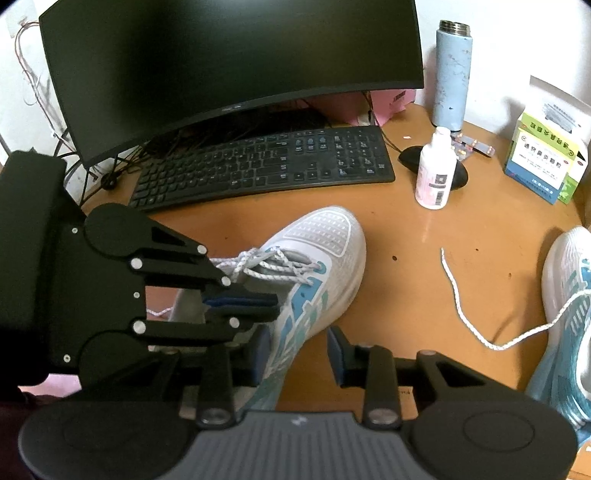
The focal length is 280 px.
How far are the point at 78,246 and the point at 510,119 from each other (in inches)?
26.29

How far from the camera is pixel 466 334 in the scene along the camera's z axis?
0.234m

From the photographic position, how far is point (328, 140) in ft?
1.414

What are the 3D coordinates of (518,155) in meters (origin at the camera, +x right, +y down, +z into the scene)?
(0.339, -0.138, 0.326)

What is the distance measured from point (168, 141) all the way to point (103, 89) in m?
0.221

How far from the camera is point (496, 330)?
0.228 m

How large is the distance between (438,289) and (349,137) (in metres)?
0.271

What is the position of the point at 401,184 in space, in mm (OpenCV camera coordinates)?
(149, -81, 382)

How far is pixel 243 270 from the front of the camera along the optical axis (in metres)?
0.227

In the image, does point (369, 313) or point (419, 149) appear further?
point (419, 149)

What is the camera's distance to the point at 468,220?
12.72 inches

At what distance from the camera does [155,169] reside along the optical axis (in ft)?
1.553

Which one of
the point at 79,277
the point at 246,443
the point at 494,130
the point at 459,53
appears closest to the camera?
the point at 246,443

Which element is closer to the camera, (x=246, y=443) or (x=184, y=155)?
(x=246, y=443)

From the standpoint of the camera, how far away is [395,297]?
0.908 feet

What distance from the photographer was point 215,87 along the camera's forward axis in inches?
13.39

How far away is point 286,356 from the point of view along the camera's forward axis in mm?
195

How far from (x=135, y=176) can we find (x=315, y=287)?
518 mm

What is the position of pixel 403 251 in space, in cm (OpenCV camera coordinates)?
(12.2, 1.2, 31.0)

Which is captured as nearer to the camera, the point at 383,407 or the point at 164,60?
the point at 383,407

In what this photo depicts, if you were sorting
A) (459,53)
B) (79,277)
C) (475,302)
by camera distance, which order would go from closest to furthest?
1. (79,277)
2. (475,302)
3. (459,53)

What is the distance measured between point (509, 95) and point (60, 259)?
667mm

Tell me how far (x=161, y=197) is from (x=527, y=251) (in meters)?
0.542
